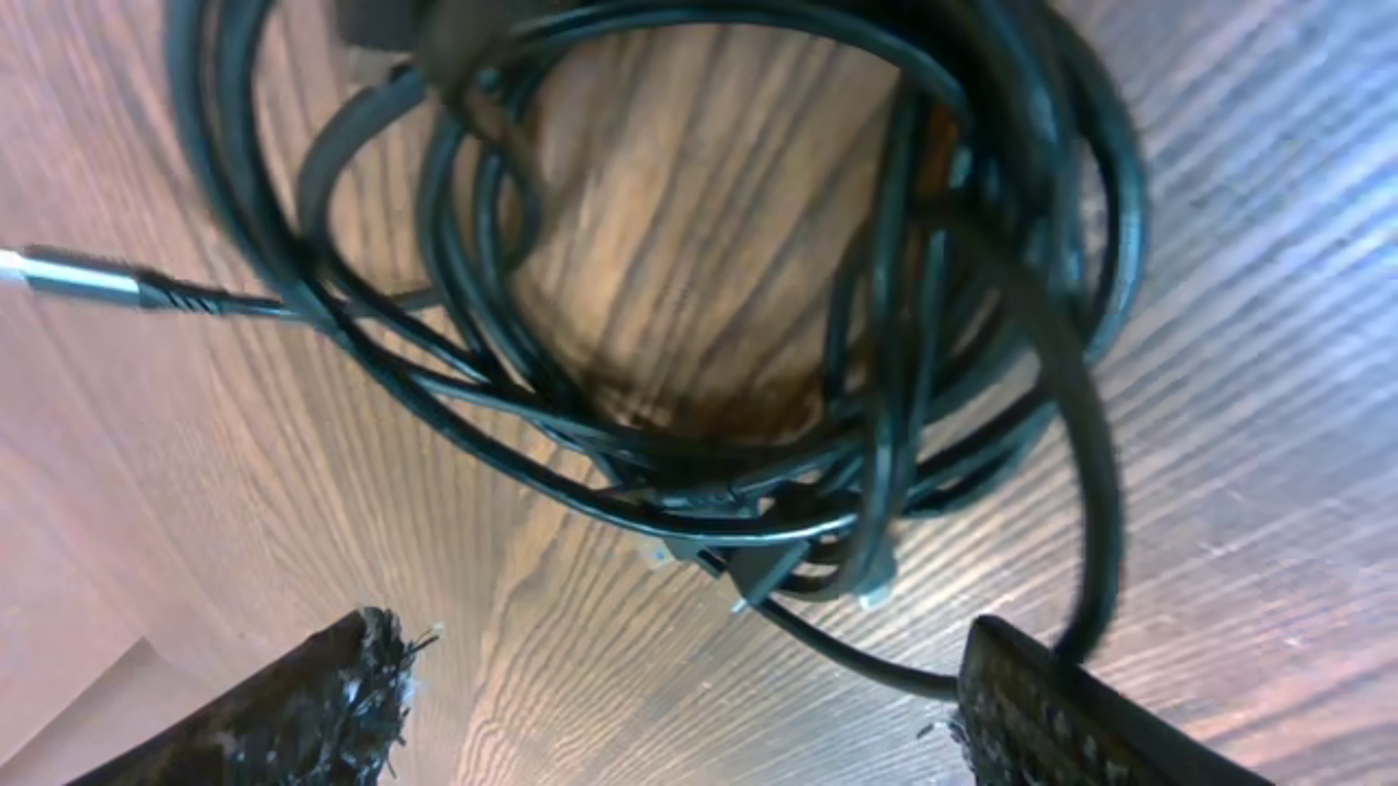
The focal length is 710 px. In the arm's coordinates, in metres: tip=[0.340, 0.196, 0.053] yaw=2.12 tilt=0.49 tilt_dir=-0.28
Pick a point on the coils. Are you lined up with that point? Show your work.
Coils: pixel (721, 328)
Going straight down, the gripper lands at: (813, 362)
Gap right in the image ~ -0.019 m
Gap up in the image ~ 0.002 m
Image right, in the arm's axes = (cos(yaw), sin(yaw)) = (cos(2.12), sin(2.12)) = (-0.522, 0.853)
Image up, in the arm's axes = (-sin(yaw), cos(yaw)) = (-0.853, -0.522)
Move = gap right * image right + gap up * image up = -0.019 * (-0.522, 0.853) + 0.002 * (-0.853, -0.522) = (0.008, -0.017) m
Goal = tip + move = (0.340, 0.196) + (0.008, -0.017) = (0.348, 0.179) m
Distance to move = sqrt(0.008**2 + (-0.017)**2) = 0.019 m
Lined up (within 0.02 m)? 0.019 < 0.02, so yes
